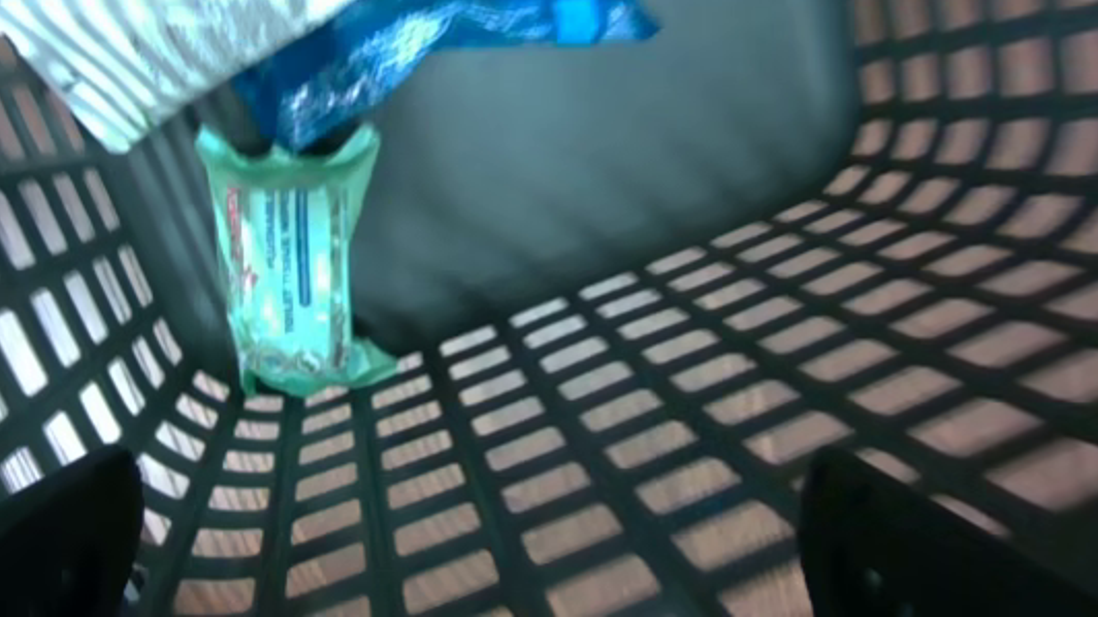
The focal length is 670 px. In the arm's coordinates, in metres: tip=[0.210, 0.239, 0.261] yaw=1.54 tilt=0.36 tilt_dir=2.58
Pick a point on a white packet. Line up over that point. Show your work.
White packet: pixel (139, 25)
Where the gripper would land: (366, 244)
Error right in the image ~ -0.089 m
Error up in the image ~ 0.092 m
Image right, in the arm's axes = (cos(yaw), sin(yaw)) = (cos(1.54), sin(1.54)) = (0.031, 1.000)
Image up, in the arm's axes = (-sin(yaw), cos(yaw)) = (-1.000, 0.031)
Move = error right * image right + error up * image up = -0.089 * (0.031, 1.000) + 0.092 * (-1.000, 0.031) = (-0.095, -0.086) m
Goal = tip + move = (0.210, 0.239) + (-0.095, -0.086) = (0.115, 0.153) m
Distance to move = sqrt((-0.095)**2 + (-0.086)**2) = 0.128 m
Lined up to begin with (within 0.02 m)? 0.128 >= 0.02, so no
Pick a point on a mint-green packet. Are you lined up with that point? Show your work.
Mint-green packet: pixel (285, 201)
Where the gripper would land: (366, 244)
Error right in the image ~ -0.036 m
Error up in the image ~ 0.024 m
Image right, in the arm's axes = (cos(yaw), sin(yaw)) = (cos(1.54), sin(1.54)) = (0.031, 1.000)
Image up, in the arm's axes = (-sin(yaw), cos(yaw)) = (-1.000, 0.031)
Move = error right * image right + error up * image up = -0.036 * (0.031, 1.000) + 0.024 * (-1.000, 0.031) = (-0.025, -0.035) m
Goal = tip + move = (0.210, 0.239) + (-0.025, -0.035) = (0.185, 0.204) m
Distance to move = sqrt((-0.025)**2 + (-0.035)**2) = 0.043 m
Lined up (within 0.02 m)? 0.043 >= 0.02, so no
